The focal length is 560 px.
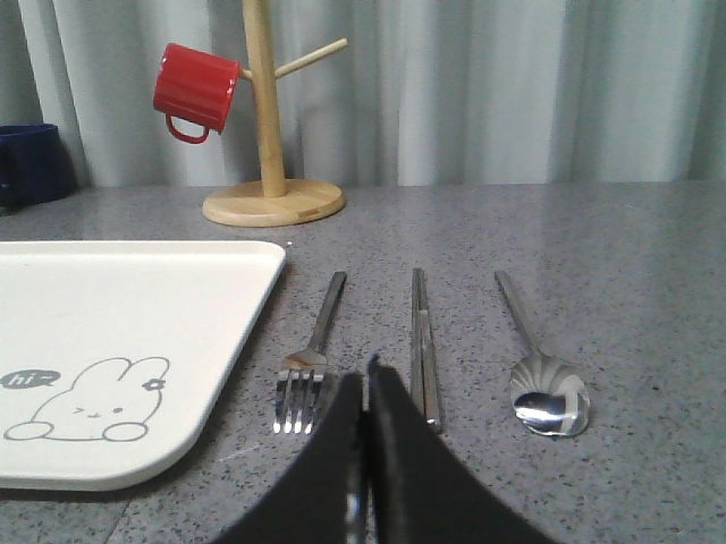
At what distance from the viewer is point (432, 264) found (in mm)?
441

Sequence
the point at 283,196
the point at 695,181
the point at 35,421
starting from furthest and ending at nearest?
the point at 695,181 > the point at 283,196 > the point at 35,421

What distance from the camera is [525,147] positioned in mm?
645

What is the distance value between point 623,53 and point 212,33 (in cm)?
44.6

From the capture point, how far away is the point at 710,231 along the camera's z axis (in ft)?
1.608

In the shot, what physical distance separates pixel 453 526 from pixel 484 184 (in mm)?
624

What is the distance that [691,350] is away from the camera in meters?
0.316

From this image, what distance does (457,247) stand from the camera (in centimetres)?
47.3

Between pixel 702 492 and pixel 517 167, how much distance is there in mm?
479

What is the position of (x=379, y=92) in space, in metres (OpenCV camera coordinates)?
(0.023, -0.191, 0.643)

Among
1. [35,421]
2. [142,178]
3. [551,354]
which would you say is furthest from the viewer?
[142,178]

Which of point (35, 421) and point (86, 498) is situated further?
point (35, 421)

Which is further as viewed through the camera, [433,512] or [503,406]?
[503,406]

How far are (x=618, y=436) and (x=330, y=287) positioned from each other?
0.693 feet

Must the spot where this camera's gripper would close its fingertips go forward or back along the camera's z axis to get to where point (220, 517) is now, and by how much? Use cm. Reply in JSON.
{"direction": "forward", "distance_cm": 10.1}

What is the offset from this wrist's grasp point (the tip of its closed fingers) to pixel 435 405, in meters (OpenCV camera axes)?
(0.034, 0.039, 0.156)

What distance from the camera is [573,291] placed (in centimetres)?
38.9

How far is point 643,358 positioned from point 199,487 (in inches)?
9.43

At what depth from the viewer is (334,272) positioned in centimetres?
43.3

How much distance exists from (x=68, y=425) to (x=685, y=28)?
65.3cm

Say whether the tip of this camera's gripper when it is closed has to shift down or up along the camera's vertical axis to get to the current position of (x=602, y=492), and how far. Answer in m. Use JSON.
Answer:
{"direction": "down", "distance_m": 0.061}

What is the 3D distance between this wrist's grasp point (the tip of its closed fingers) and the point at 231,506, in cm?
13.5

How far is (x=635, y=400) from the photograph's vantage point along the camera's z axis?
277 millimetres

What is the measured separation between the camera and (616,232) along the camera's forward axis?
0.494 meters

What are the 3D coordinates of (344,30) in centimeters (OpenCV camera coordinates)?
(-1.7, -25.1, 61.6)

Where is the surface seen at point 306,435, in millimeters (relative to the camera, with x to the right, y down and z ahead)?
(-24, 82, 259)

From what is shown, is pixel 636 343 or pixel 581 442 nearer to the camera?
pixel 581 442
